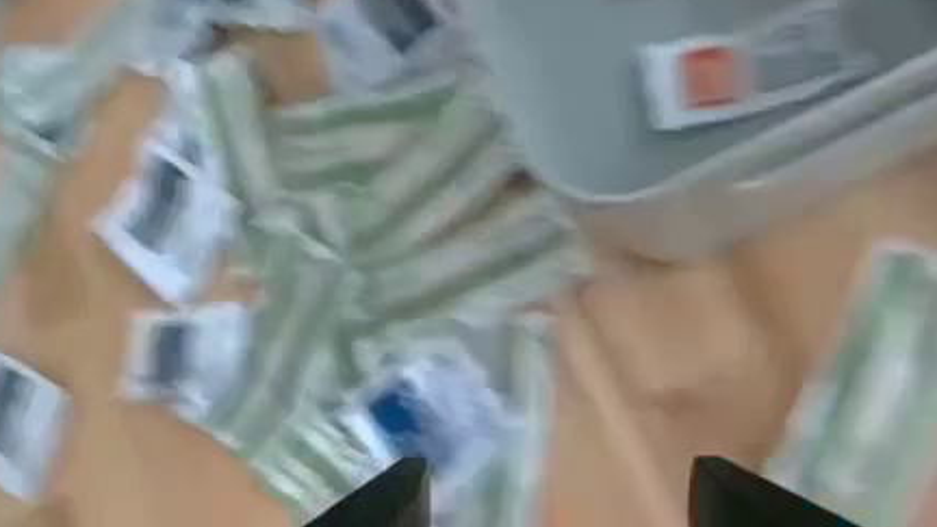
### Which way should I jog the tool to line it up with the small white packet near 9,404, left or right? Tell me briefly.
Hmm, left.

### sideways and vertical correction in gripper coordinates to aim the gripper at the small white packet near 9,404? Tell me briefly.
It's 22.6 centimetres left and 6.7 centimetres down.

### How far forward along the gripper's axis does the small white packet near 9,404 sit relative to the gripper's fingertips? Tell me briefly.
Around 18.0 centimetres to go.

